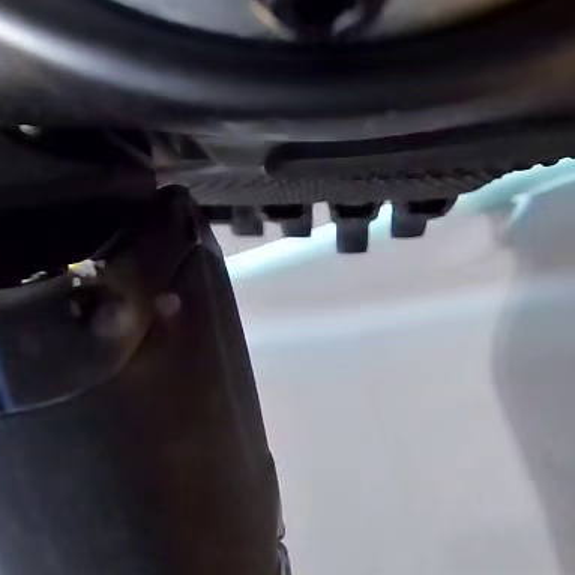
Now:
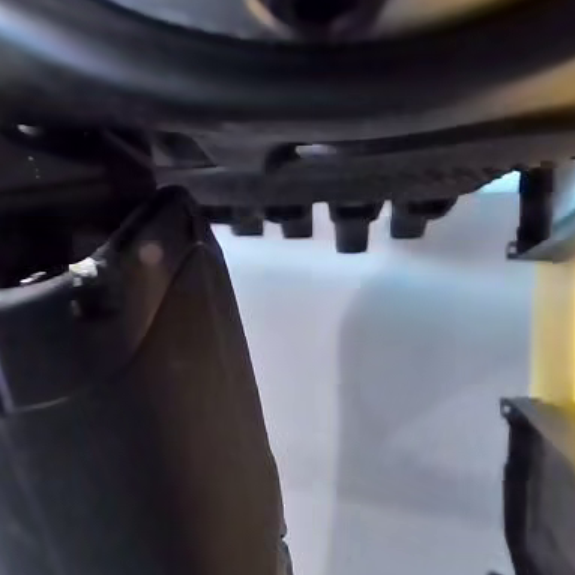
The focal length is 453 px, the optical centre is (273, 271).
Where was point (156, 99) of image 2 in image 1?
on the gripper
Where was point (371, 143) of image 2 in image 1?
on the gripper
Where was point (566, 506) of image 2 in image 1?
out of view
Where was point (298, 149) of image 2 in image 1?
on the gripper
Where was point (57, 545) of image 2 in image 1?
on the gripper
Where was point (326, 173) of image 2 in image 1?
on the gripper
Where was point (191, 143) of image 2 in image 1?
on the gripper
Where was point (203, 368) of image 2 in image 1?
on the gripper
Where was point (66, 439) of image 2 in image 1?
on the gripper
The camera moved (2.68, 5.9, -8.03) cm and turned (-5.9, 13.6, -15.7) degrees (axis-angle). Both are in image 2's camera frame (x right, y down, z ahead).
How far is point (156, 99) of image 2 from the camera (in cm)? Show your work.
In image 1: it moves with the camera, so can't triangulate
Estimated depth ≈ 5.6 cm
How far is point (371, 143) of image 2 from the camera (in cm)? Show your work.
In image 1: it moves with the camera, so can't triangulate
Estimated depth ≈ 6.7 cm
